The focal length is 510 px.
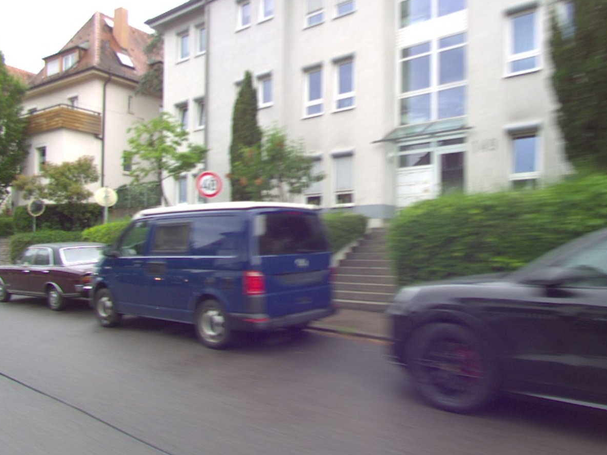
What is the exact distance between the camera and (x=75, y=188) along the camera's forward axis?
71.8ft

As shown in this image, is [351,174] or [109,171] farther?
[109,171]

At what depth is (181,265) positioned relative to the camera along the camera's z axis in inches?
296

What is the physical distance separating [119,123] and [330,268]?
79.5ft

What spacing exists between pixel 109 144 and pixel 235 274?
78.3 ft

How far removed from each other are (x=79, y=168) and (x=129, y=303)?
53.0ft

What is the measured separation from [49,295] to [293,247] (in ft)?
22.8

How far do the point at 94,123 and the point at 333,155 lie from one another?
17061mm

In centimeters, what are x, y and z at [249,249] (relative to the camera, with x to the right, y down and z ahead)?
(-69, 28, 667)

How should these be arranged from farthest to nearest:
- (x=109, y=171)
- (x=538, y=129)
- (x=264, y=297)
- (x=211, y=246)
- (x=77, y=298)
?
(x=109, y=171)
(x=538, y=129)
(x=77, y=298)
(x=211, y=246)
(x=264, y=297)

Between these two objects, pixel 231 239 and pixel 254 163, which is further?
pixel 254 163

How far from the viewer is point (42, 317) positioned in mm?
10520

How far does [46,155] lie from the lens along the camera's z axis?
29593 mm

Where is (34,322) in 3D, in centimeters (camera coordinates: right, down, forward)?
(-505, 174, 992)

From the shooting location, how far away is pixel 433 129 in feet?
44.4

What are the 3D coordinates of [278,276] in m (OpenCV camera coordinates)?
(-0.33, 0.65, 6.88)

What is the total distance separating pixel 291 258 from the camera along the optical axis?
7.01 meters

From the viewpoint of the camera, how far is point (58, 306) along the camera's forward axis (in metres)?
11.2

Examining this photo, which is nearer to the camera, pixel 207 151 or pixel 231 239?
pixel 231 239

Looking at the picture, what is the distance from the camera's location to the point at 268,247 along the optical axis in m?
6.76

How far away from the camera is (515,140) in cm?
1197

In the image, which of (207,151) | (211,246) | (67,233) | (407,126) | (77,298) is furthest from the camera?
(67,233)

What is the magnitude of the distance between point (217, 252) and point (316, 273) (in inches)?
56.1
